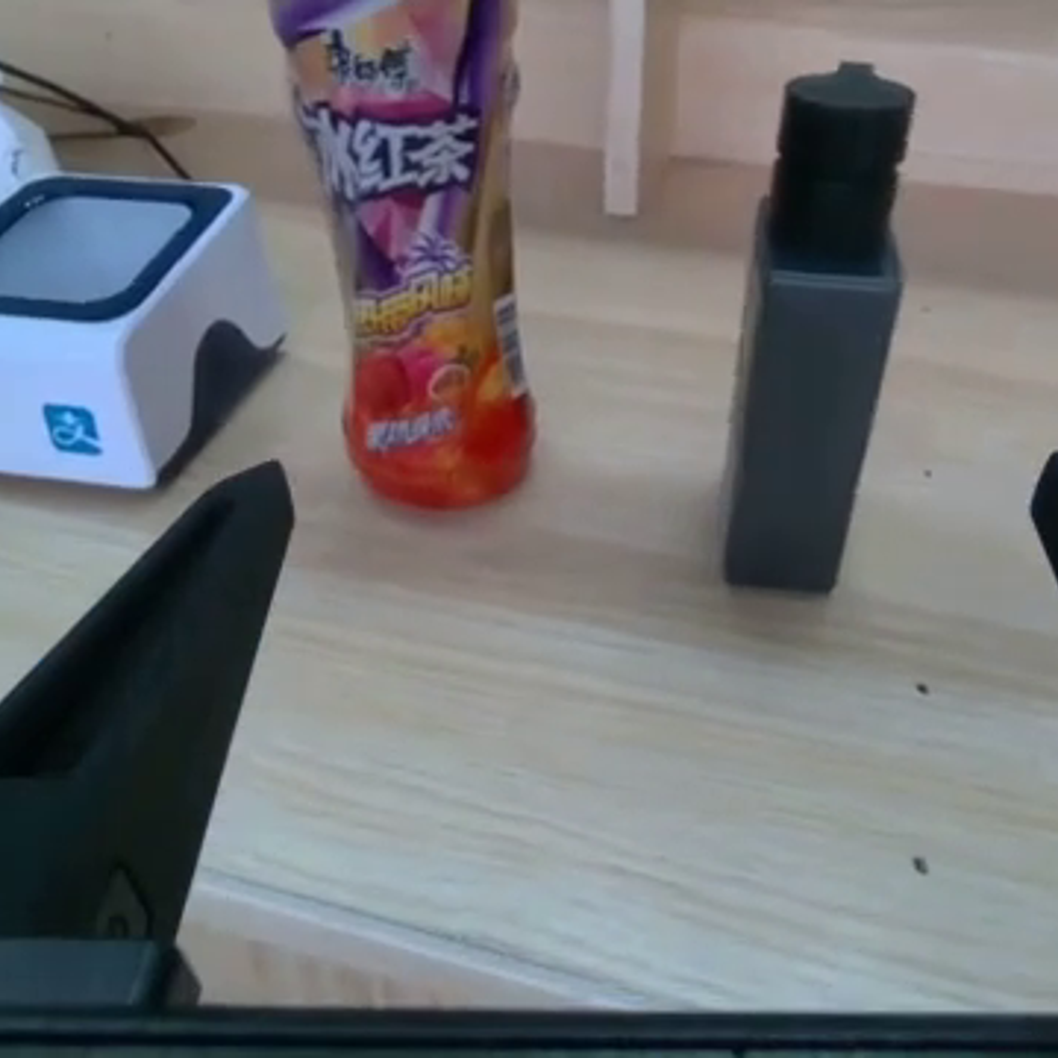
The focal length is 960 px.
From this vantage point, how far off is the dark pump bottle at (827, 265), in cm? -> 23.1 cm
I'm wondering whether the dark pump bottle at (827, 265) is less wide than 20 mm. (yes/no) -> no
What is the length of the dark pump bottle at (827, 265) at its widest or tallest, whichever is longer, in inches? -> 5.6 in
